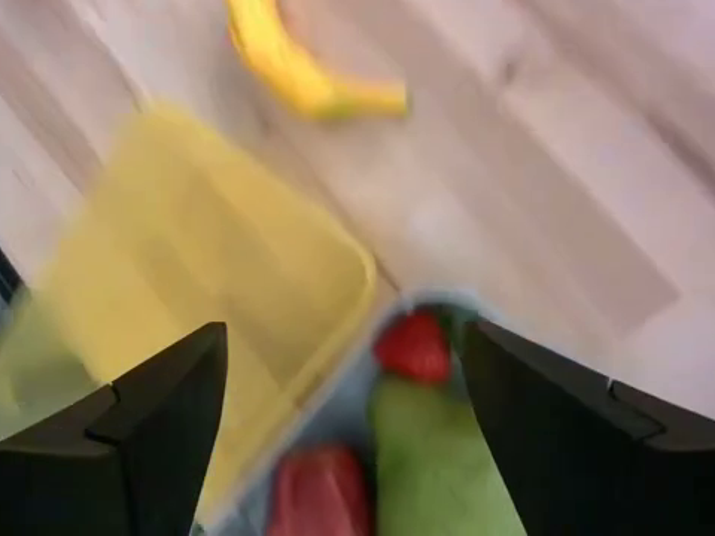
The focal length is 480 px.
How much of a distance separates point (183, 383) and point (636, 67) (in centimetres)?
23.1

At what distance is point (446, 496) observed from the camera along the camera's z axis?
186 millimetres

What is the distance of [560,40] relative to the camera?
8.81 inches

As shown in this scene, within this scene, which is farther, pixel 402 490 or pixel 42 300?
pixel 42 300

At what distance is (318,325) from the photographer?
0.841ft

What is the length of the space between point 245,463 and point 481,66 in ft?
0.779

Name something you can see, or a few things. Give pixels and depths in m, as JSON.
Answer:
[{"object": "small red strawberry", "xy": [413, 347], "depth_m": 0.219}]

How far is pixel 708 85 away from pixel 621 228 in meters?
0.066

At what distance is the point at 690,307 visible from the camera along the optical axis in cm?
22.7

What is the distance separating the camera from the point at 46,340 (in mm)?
287

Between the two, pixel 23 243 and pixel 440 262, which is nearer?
pixel 440 262

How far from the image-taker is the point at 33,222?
0.937 feet

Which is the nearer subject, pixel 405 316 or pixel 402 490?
pixel 402 490

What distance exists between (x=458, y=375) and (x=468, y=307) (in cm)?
3.5

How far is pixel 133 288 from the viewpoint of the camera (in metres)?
0.274

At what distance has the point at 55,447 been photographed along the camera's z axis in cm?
5.3

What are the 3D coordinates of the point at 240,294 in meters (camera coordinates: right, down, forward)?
(-0.065, 0.014, 0.263)

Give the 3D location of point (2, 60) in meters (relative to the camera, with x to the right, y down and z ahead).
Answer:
(-0.221, -0.130, 0.279)
